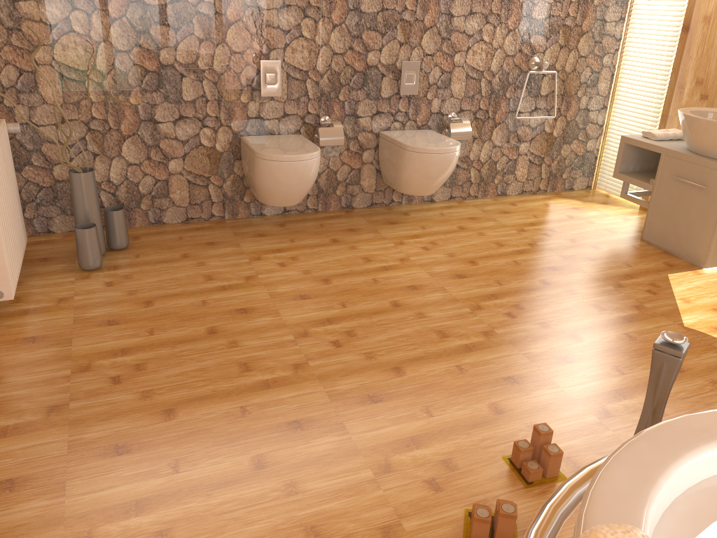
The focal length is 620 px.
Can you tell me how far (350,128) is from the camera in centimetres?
384

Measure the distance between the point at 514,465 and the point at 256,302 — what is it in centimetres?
138

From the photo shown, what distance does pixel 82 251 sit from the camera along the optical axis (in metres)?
2.98

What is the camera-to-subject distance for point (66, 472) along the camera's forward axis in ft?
5.85

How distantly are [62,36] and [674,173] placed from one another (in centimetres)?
334

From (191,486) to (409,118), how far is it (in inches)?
112

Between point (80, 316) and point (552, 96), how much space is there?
334 cm

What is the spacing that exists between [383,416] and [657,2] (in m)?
3.55

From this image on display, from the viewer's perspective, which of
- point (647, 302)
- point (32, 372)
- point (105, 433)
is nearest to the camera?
point (105, 433)

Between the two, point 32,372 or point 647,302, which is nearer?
point 32,372

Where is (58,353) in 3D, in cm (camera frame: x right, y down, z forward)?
(-114, 32, 235)

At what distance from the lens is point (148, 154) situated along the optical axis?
136 inches

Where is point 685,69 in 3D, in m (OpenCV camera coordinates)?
(2.07, -1.27, 3.93)

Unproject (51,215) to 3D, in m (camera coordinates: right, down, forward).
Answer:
(-1.68, -0.29, 3.40)

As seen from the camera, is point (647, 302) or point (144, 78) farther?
point (144, 78)

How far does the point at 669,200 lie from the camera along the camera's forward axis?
3.56 metres

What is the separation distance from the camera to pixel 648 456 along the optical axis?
35.6 inches

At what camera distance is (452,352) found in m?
2.48

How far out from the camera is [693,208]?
11.2 feet

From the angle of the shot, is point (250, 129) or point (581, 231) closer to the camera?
point (250, 129)

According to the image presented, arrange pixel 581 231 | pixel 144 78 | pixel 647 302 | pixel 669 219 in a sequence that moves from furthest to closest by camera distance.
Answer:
pixel 581 231 → pixel 669 219 → pixel 144 78 → pixel 647 302

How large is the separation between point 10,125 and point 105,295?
3.04 ft

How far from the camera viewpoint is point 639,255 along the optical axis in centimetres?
355
